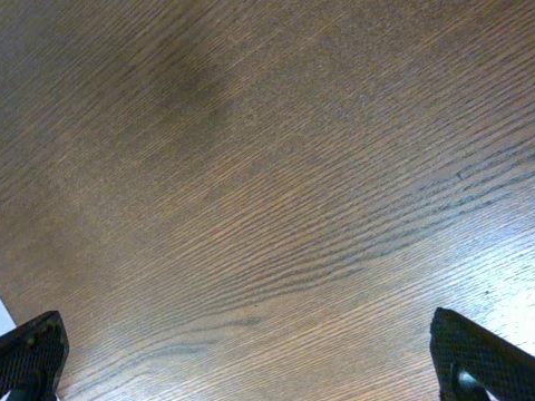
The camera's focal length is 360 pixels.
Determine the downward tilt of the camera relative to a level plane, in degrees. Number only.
76
